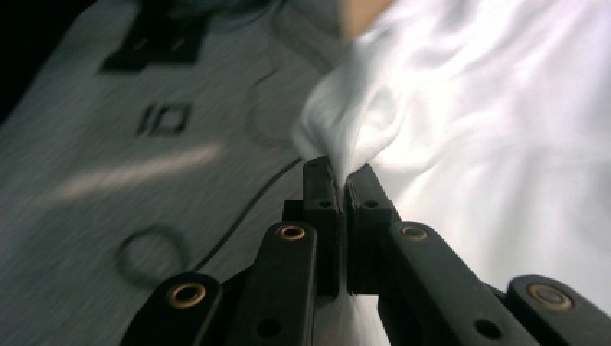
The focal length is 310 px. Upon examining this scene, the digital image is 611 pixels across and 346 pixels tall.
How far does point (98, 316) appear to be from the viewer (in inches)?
26.24

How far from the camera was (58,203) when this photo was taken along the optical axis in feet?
2.61

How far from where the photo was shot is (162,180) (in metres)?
0.84

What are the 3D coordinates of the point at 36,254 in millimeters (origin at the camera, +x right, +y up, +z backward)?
(-633, -191, -731)

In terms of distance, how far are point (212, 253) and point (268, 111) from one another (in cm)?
45.8

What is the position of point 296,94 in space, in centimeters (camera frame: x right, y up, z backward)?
(-3.1, 25.5, -101.2)

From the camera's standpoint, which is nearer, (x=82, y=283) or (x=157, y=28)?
(x=82, y=283)

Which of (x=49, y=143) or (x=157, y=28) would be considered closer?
(x=49, y=143)

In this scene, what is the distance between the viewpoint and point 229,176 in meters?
0.85

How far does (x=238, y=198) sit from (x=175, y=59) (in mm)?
617

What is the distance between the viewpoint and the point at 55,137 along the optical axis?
2.980ft

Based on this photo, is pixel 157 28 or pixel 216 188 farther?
pixel 157 28

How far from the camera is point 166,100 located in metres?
0.99

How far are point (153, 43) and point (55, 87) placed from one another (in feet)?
1.14

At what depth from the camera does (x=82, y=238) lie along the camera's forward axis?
0.75m

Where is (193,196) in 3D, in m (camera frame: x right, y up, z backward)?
(-0.292, -0.061, -0.815)

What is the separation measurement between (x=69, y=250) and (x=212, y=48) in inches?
30.81

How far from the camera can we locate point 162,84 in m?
1.03

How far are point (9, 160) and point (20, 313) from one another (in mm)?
444

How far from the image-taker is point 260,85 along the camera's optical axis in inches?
40.60

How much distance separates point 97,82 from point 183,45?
318 mm
